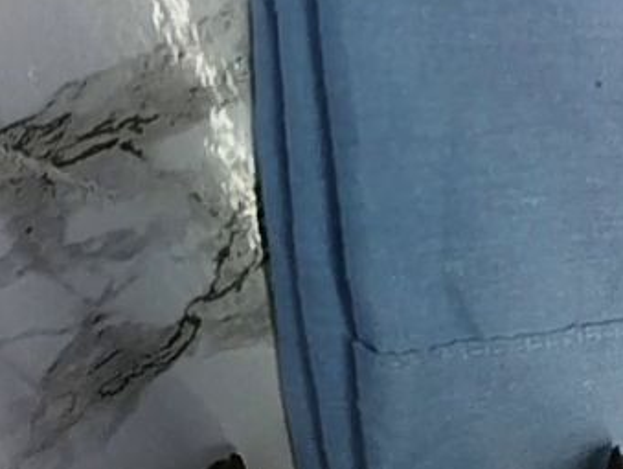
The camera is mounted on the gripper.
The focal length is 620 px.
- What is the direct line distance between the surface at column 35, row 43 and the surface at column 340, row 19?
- About 1.9 in.
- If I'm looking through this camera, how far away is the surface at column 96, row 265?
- About 3.7 in.
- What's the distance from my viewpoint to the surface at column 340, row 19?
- About 3.6 in.
